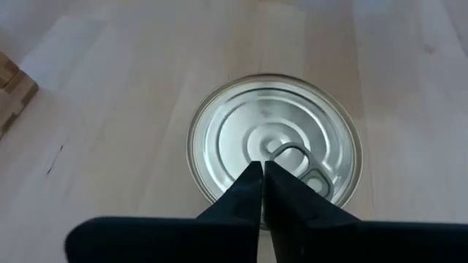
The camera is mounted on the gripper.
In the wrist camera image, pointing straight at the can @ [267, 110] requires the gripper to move up.
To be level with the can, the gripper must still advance 1.1 in.
